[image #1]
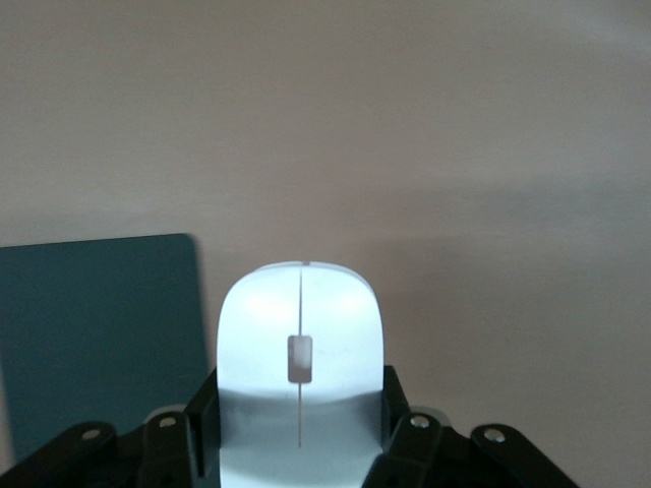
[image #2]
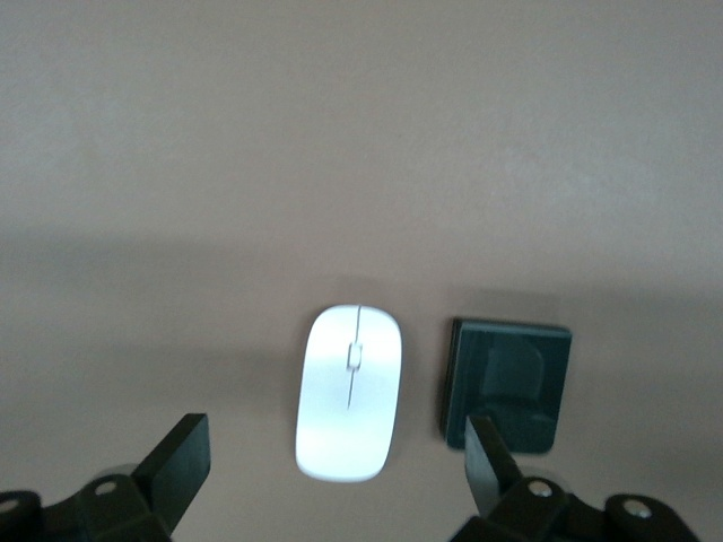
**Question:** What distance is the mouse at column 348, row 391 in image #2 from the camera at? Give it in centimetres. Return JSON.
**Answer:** {"result_cm": 25.1}

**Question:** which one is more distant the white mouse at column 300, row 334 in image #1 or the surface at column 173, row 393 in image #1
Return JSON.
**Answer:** {"result": "surface at column 173, row 393 in image #1"}

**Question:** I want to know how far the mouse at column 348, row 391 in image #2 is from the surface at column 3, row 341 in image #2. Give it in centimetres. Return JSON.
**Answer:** {"result_cm": 20.9}

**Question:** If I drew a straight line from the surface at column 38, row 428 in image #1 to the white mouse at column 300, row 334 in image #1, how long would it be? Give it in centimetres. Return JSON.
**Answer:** {"result_cm": 29.2}

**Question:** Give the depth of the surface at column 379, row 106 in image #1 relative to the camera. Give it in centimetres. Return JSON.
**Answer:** {"result_cm": 27.8}

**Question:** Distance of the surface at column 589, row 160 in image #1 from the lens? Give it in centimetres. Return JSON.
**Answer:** {"result_cm": 28.0}

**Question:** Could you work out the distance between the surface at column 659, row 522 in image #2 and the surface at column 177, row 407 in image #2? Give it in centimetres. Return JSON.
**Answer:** {"result_cm": 25.6}

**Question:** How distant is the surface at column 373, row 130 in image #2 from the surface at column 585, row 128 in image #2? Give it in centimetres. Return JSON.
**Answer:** {"result_cm": 13.0}

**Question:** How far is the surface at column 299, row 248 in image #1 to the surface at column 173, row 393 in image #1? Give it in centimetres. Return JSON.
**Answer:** {"result_cm": 14.6}

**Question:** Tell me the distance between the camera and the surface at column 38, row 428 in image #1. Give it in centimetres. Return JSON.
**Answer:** {"result_cm": 29.8}

